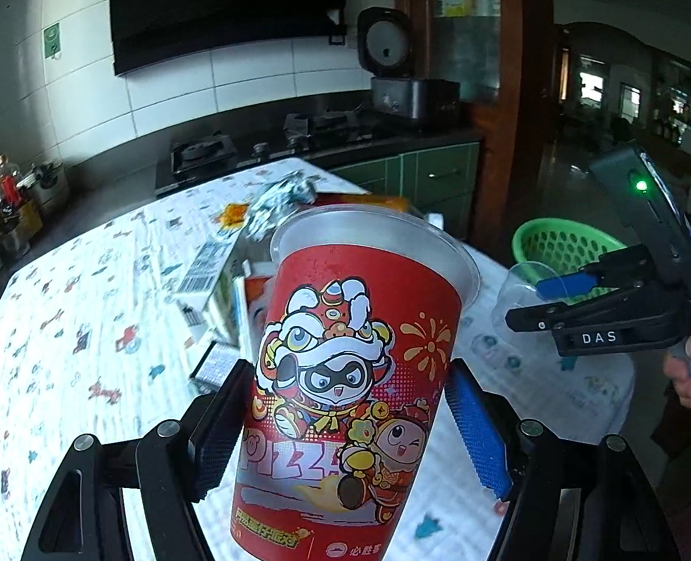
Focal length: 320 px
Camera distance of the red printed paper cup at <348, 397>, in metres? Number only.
0.081
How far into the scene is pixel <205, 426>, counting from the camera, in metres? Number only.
0.074
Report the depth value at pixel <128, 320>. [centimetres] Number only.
31.0
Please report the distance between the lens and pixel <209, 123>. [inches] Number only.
40.5
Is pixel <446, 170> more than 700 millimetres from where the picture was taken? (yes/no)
yes
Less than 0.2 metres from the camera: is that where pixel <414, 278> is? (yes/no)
yes
